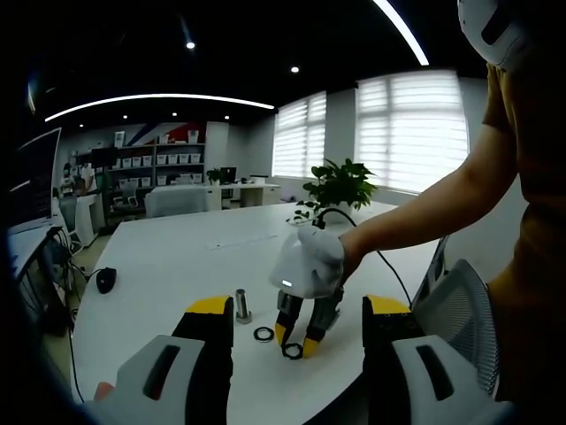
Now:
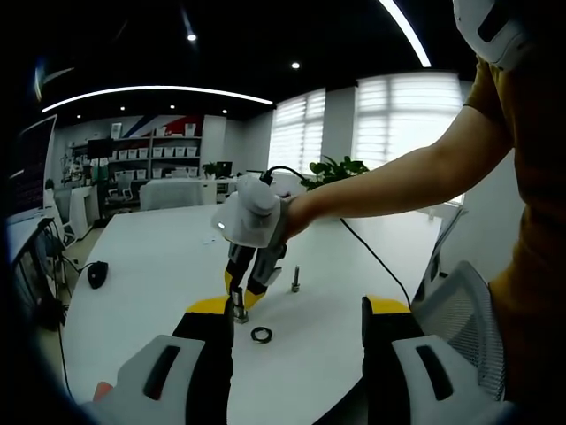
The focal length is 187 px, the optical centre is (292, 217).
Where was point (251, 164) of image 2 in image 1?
[255, 168]
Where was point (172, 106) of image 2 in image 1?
[174, 114]
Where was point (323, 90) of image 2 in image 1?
[323, 93]
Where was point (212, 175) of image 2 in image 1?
[217, 181]
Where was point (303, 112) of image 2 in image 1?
[305, 115]
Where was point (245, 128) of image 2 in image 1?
[248, 134]
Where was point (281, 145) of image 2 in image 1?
[284, 149]
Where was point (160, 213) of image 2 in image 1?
[166, 220]
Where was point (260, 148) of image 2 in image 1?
[263, 152]
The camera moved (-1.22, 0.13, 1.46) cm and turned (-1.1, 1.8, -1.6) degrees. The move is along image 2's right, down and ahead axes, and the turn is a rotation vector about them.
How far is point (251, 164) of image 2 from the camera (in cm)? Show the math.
Match in image 1: (255, 168)
Lens distortion: small
Without the rotation = (255, 168) rotated by (1.1, -1.8, 1.6) degrees = (250, 163)
Shift in x = 250 - 251 = -1 px, too small to triangulate
Depth by eye ≈ 517.3 cm
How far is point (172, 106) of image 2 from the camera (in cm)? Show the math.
Match in image 1: (174, 114)
Lens distortion: too large to triangulate
Depth by eye ≈ 360.7 cm
